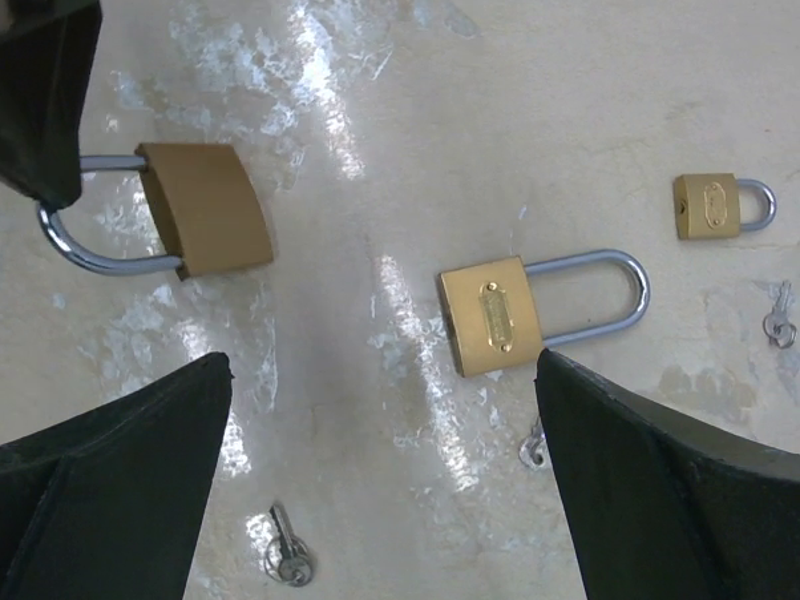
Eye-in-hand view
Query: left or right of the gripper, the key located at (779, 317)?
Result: Pretty sure it's right.
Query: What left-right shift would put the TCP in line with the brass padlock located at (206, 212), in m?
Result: Looks like 0.09 meters left.
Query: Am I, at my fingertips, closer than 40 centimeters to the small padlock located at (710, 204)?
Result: Yes
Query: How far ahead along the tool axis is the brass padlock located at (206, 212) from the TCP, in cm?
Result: 11 centimeters ahead.
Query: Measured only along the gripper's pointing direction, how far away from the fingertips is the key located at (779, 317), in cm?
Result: About 10 centimeters.
